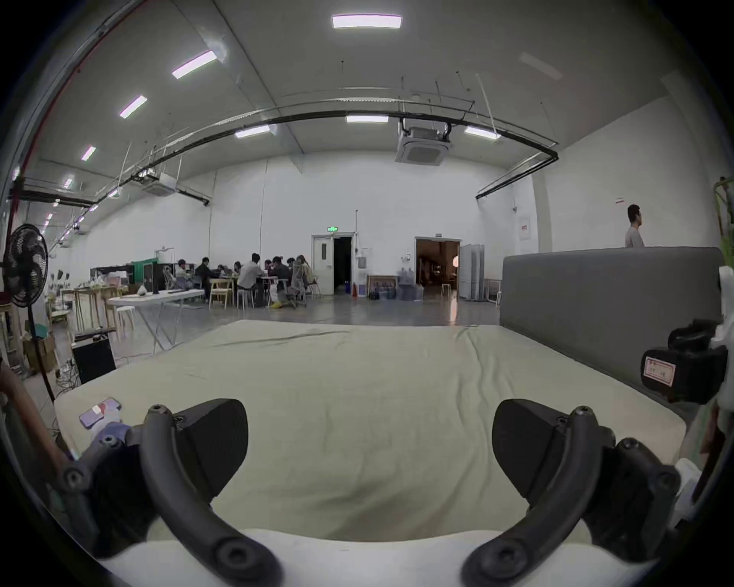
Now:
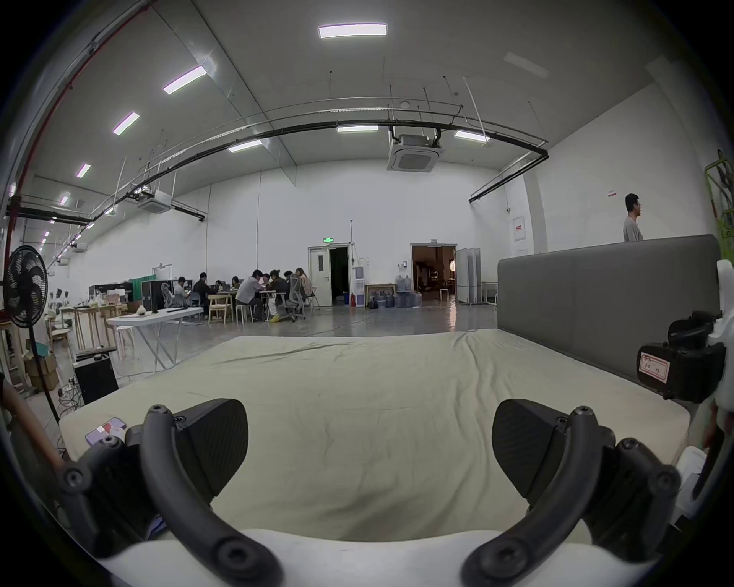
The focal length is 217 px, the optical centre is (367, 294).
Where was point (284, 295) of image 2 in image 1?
[286, 282]
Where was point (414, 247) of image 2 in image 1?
[418, 240]
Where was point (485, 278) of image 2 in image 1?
[488, 276]
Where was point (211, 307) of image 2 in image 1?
[212, 291]
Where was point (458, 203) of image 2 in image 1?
[464, 199]
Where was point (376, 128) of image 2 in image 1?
[386, 120]
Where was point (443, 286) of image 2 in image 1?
[445, 281]
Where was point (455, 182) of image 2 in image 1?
[462, 178]
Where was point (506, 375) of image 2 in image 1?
[507, 371]
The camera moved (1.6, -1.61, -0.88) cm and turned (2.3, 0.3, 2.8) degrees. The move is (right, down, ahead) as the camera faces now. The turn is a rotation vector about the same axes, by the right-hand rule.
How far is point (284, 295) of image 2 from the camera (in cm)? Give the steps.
Match in image 1: (286, 282)
Lens distortion: small
Corrected for the turn = (286, 282) rotated by (-2.3, -0.3, -2.8) degrees = (285, 295)
Disparity in x = 285 − 284 = 1 px, too small to triangulate
Depth by eye ≈ 478.5 cm
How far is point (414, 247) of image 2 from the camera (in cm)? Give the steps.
Match in image 1: (418, 240)
Lens distortion: small
Corrected for the turn = (418, 240) rotated by (-2.3, -0.3, -2.8) degrees = (414, 247)
Disparity in x = 414 − 414 = 0 px, too small to triangulate
Depth by eye ≈ 736.4 cm
